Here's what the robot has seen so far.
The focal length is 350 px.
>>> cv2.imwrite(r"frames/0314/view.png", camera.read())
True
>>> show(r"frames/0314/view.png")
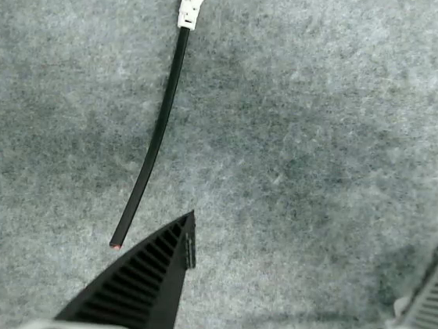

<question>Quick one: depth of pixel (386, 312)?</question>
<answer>7.4 inches.</answer>
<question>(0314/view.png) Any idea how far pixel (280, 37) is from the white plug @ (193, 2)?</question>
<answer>2.0 inches.</answer>
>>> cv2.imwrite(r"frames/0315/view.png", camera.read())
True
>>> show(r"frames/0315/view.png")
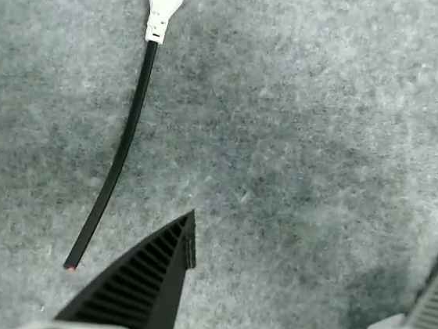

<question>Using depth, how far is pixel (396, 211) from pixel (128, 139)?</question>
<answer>5.7 inches.</answer>
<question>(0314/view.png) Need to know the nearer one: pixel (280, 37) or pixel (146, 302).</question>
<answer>Pixel (146, 302).</answer>
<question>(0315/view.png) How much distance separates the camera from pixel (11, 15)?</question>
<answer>7.8 inches.</answer>
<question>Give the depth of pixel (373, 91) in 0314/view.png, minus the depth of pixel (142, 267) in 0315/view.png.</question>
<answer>3.6 inches.</answer>
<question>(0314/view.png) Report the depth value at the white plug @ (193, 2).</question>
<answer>7.7 inches.</answer>
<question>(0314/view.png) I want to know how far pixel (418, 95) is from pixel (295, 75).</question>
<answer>2.6 inches.</answer>
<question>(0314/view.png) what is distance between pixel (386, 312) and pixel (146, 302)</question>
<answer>6.0 inches.</answer>
